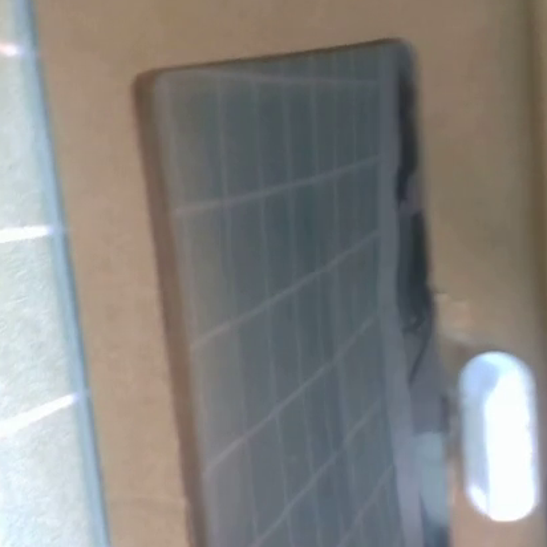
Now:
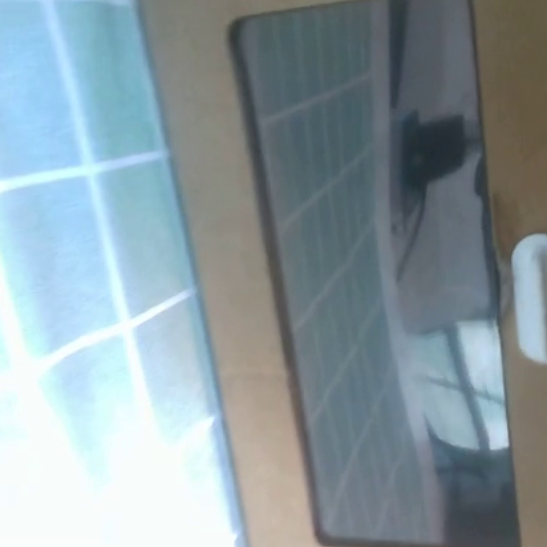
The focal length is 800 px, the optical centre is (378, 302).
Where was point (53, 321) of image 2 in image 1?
out of view
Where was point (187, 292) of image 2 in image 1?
[75, 396]
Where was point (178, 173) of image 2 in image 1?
[70, 252]
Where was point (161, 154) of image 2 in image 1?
[53, 229]
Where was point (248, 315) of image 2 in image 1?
[143, 429]
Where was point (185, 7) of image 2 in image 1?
[85, 56]
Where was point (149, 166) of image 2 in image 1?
[33, 242]
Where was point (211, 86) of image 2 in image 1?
[111, 152]
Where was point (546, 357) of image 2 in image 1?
[500, 519]
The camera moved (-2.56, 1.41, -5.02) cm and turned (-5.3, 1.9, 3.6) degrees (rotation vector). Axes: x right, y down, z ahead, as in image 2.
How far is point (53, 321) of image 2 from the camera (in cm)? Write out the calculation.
In image 1: out of view, so can't triangulate
Estimated depth ≈ 22.1 cm
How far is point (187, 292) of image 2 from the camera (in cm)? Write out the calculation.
In image 1: (75, 396)
Lens distortion: small
With the camera's turn undone = (75, 396) rotated by (5.3, -1.9, -3.6) degrees = (51, 342)
Shift in x = 51 − 187 = -136 px
Pixels from centre = 51 − 378 = -327 px
Depth = (focal length × move right − pixels from centre × move ahead) / shift = (800 × (-2.56) − (-327) × (-5.02)) / (-136) = (-2048 − 1641.54) / (-136) = -3689.54 / (-136) = 27.1 cm
